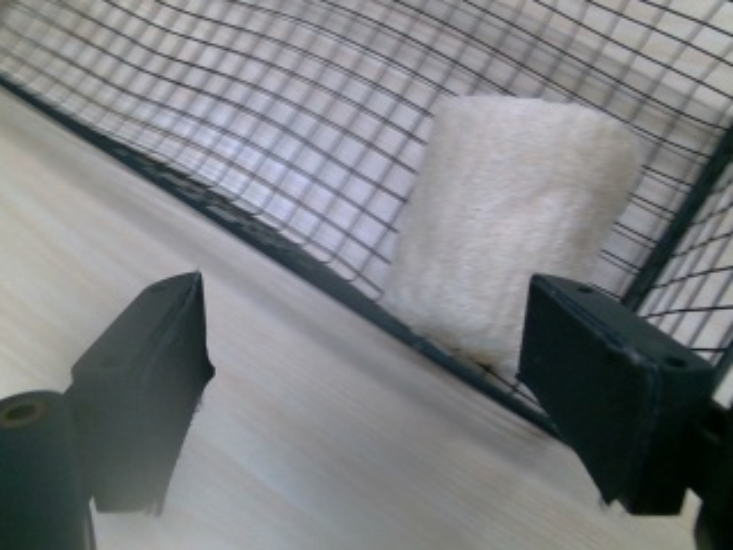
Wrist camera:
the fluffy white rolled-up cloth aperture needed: 5.8 cm
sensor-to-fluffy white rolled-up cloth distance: 14.3 cm
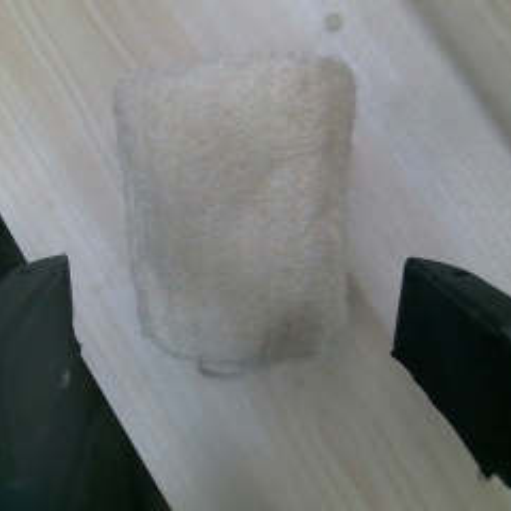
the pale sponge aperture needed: 5.7 cm
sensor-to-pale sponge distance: 11.1 cm
